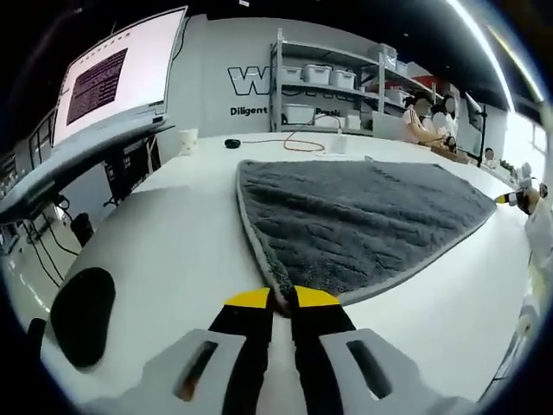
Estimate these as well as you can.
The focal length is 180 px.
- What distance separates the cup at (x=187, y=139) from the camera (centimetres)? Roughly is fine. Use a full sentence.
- Measured from the camera, the cup at (x=187, y=139) is 50 cm away.
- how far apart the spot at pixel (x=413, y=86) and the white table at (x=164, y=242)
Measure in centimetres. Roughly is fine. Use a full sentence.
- A string stretched from the spot at pixel (x=413, y=86) to the white table at (x=164, y=242) would measure 389 cm.
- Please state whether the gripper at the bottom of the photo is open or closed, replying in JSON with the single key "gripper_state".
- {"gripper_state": "closed"}
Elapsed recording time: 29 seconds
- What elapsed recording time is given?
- 29 seconds
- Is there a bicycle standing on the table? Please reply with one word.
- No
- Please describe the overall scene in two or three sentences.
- A gripper with yellow tips is positioned at the edge of a dark grey cloth spread on a white table. A large screen stands to the left, and metal shelves holding storage boxes are set against the wall behind the table. People and another yellow-tipped device are visible towards the right.
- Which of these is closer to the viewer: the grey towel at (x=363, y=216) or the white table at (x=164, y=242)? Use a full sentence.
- Checking the grey towel at (x=363, y=216) against the white table at (x=164, y=242), the one with less depth is the white table.
